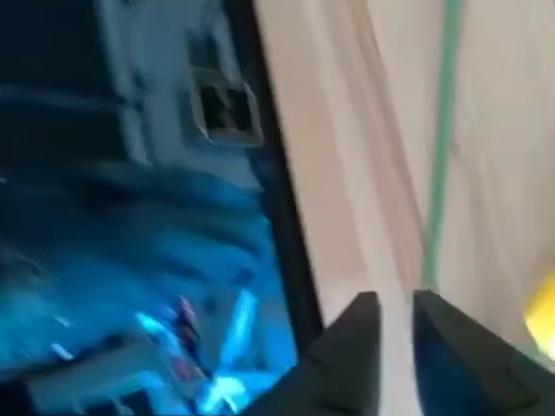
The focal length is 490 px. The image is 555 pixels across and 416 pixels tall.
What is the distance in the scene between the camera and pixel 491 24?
0.709 ft

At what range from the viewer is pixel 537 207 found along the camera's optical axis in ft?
0.67

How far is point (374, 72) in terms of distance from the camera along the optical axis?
27.0 centimetres

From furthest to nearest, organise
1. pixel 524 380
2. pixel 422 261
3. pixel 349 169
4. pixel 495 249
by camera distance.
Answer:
pixel 349 169, pixel 422 261, pixel 495 249, pixel 524 380

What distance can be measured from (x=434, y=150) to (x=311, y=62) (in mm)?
106

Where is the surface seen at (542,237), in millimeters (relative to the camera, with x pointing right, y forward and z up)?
(119, 205, -13)

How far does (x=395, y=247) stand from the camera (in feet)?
0.89

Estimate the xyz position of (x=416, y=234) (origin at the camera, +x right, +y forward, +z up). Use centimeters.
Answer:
(7.6, 25.7, -1.4)

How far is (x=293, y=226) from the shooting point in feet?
1.09

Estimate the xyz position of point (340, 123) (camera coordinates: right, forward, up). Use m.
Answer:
(0.039, 0.294, 0.051)

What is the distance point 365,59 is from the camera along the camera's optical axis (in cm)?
27.5

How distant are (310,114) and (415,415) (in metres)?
0.19

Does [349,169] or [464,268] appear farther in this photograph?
[349,169]

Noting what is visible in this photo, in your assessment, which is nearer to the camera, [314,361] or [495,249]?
[314,361]

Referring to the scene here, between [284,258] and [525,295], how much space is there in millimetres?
168

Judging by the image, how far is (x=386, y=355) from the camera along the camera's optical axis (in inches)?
11.07

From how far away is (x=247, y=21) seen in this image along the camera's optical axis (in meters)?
0.35

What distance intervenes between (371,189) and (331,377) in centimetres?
22.3

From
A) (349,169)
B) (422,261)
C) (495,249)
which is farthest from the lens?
(349,169)

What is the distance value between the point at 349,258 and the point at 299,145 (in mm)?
81

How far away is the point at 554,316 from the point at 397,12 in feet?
0.57

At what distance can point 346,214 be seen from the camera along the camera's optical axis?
297mm

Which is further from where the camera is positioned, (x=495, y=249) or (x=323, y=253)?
(x=323, y=253)
